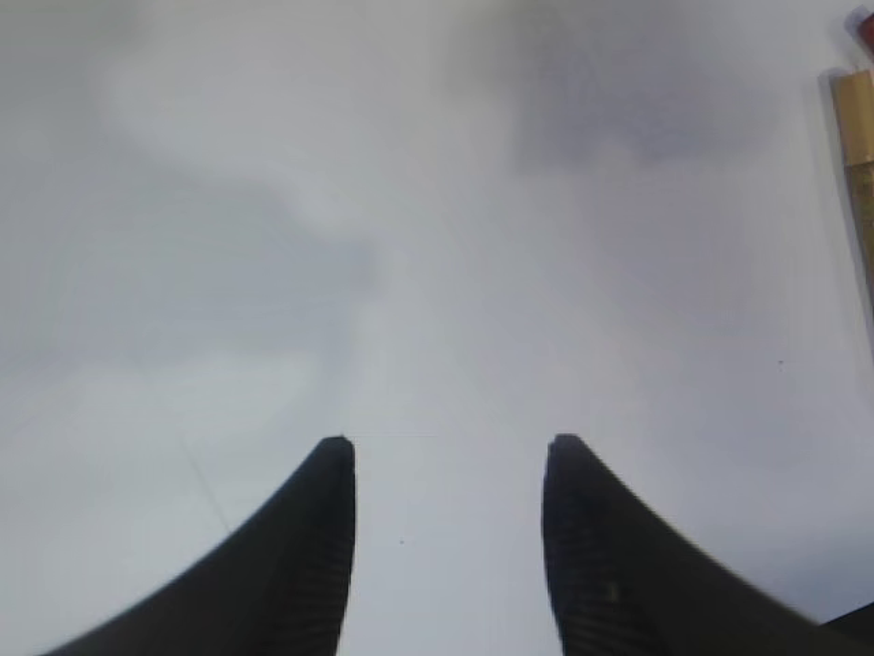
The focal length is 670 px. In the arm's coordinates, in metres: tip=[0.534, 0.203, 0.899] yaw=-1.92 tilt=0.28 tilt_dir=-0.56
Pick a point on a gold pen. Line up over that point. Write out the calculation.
Gold pen: at (861, 149)
Spot straight below the gripper: (422, 358)
Offset right in the image ≈ 0.158 m
Offset up in the image ≈ 0.079 m
Image right, in the arm's axes = (cos(yaw), sin(yaw)) = (cos(-1.92), sin(-1.92)) = (-0.342, -0.940)
Image up, in the arm's axes = (-sin(yaw), cos(yaw)) = (0.940, -0.342)
Move = offset right × image right + offset up × image up = 0.158 × (-0.342, -0.940) + 0.079 × (0.940, -0.342) = (0.020, -0.176) m
Goal = tip + move = (0.534, 0.203) + (0.020, -0.176) = (0.554, 0.027) m
Distance to move = √(0.020² + (-0.176)²) = 0.177 m
Lined up to begin with (within 0.02 m)? 0.177 ≥ 0.02, so no
